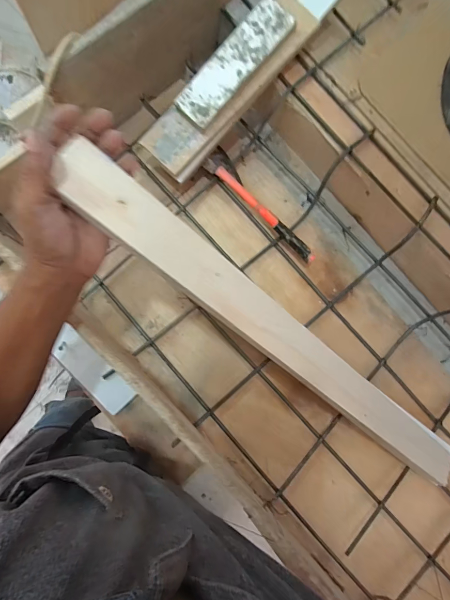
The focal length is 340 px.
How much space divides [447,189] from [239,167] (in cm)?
35.3

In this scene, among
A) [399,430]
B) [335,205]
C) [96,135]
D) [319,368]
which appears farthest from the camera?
[335,205]

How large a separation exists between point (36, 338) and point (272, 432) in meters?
0.420

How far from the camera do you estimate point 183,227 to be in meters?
0.338

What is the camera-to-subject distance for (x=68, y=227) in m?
0.290

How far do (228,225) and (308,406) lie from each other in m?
0.358

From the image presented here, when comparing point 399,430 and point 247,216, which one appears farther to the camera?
point 247,216

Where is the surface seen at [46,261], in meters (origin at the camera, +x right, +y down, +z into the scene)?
(-0.149, -0.032, 0.286)

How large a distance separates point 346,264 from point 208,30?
47.4cm

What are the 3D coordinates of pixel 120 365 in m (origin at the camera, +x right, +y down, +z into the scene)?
(-0.115, 0.072, 0.375)

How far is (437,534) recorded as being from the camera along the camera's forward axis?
1.915 ft

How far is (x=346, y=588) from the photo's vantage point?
22.03 inches

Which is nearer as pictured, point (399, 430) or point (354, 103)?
point (399, 430)

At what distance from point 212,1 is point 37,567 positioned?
727 mm

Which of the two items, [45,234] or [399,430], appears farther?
[399,430]

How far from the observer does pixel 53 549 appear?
205 mm

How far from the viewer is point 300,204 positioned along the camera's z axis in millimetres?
650

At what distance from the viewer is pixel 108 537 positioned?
9.15 inches

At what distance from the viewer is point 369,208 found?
0.610 m

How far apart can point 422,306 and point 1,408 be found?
0.658 metres

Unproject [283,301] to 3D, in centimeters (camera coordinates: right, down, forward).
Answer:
(10.7, 0.3, 62.0)

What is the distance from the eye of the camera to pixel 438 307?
61.7 centimetres

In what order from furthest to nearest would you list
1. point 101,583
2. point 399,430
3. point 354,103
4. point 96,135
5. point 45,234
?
point 354,103 > point 399,430 > point 96,135 > point 45,234 > point 101,583
